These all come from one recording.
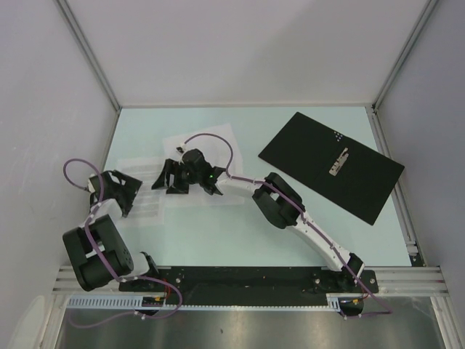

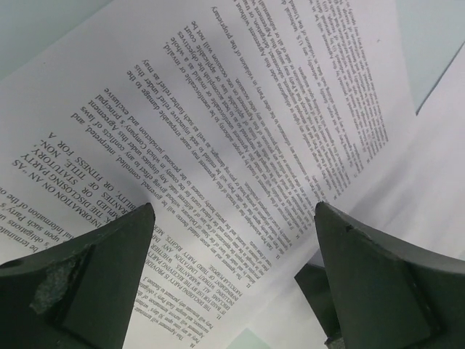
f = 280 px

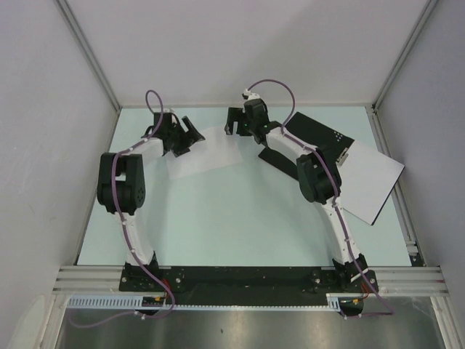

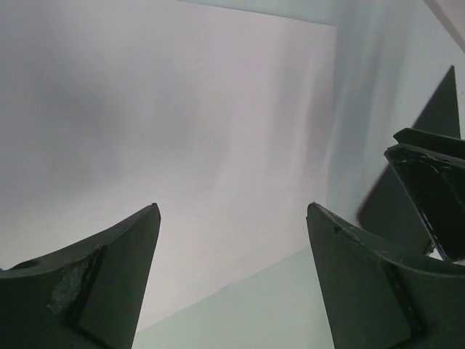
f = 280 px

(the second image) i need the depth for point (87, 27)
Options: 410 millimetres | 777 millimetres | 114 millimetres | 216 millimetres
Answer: 114 millimetres
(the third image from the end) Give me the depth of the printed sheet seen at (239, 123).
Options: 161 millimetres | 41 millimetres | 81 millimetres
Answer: 161 millimetres
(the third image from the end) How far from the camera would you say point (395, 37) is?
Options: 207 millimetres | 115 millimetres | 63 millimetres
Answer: 207 millimetres
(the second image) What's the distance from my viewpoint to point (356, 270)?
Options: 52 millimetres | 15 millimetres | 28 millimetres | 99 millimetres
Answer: 99 millimetres
